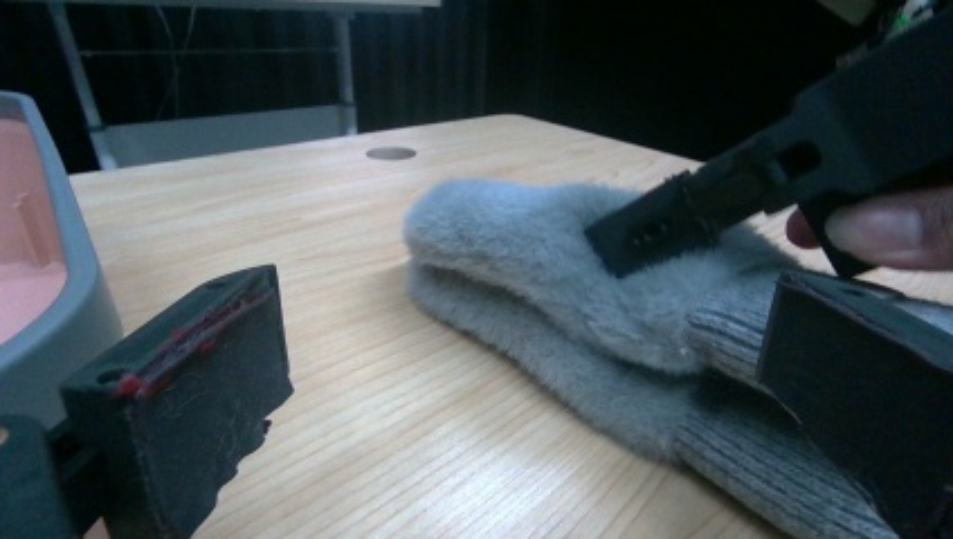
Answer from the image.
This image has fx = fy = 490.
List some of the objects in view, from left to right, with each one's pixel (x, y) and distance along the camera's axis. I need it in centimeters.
1. gray plastic bin: [57, 311]; 7.7 cm
2. gray fuzzy sock: [659, 360]; 16.4 cm

